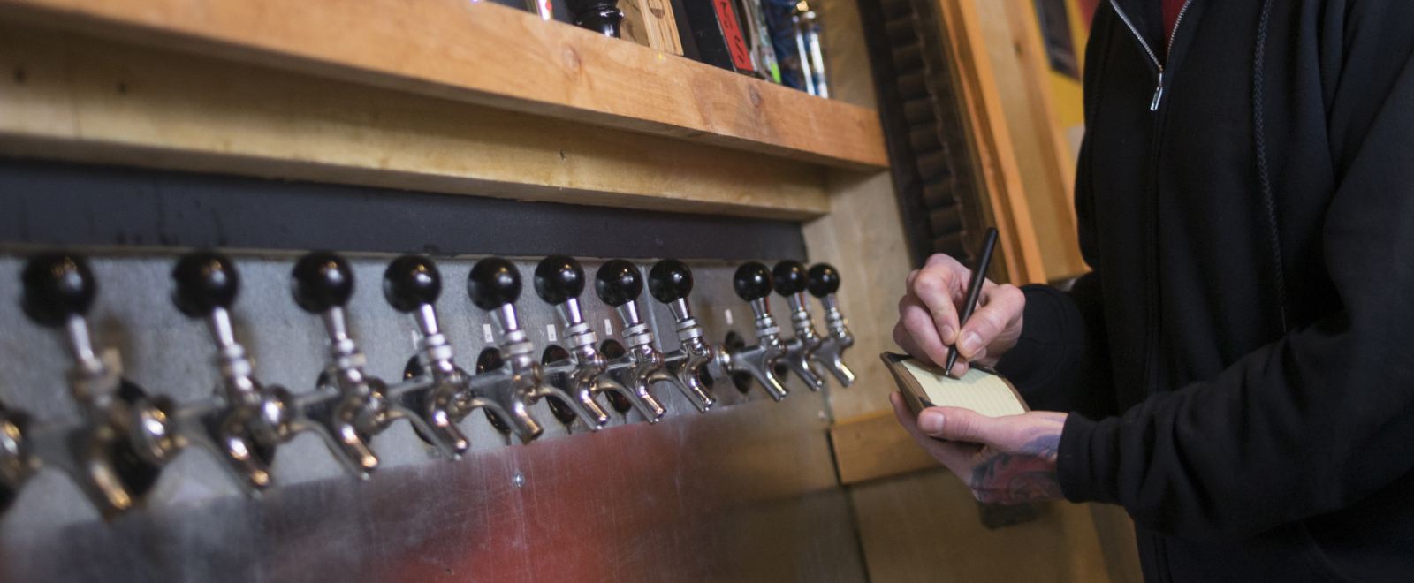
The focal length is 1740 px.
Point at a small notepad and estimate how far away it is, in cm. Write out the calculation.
Location: (954, 389)
Edges: (884, 362), (1029, 409)
Span in pixels = sqrt((1029 - 884)^2 + (409 - 362)^2) = 152 px
Actual span: about 12.4 cm
Depth = focal length * actual span / span in pixels = 1740 * 12.4 / 152 = 141.9 cm
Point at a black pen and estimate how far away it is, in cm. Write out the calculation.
Location: (973, 293)
Edges: (946, 374), (994, 227)
Span in pixels = sqrt((994 - 946)^2 + (374 - 227)^2) = 155 px
Actual span: about 13.0 cm
Depth = focal length * actual span / span in pixels = 1740 * 13.0 / 155 = 145.9 cm
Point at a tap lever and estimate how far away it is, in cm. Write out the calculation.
Location: (99, 395)
Edges: (46, 253), (136, 503)
Span in pixels = sqrt((136 - 46)^2 + (503 - 253)^2) = 266 px
Actual span: about 15.9 cm
Depth = focal length * actual span / span in pixels = 1740 * 15.9 / 266 = 104.0 cm
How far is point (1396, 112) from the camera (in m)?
1.20
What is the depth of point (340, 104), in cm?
120.1
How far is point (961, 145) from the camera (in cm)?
181.6
